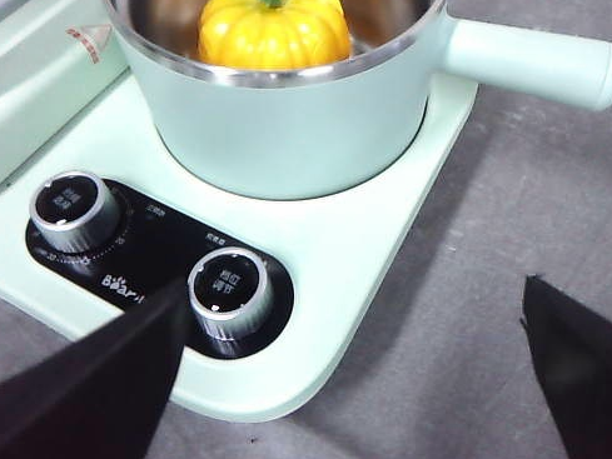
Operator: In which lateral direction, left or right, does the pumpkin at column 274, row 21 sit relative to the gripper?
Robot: Left, no doubt.
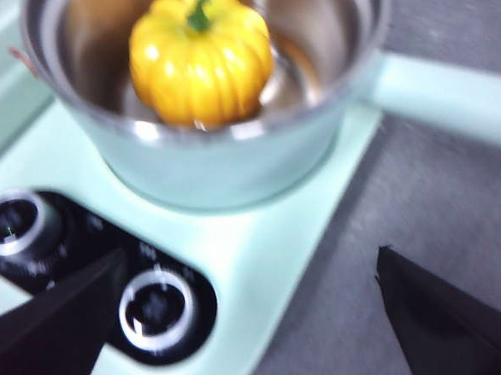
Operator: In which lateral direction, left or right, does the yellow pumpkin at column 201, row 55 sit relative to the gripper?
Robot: Left, no doubt.
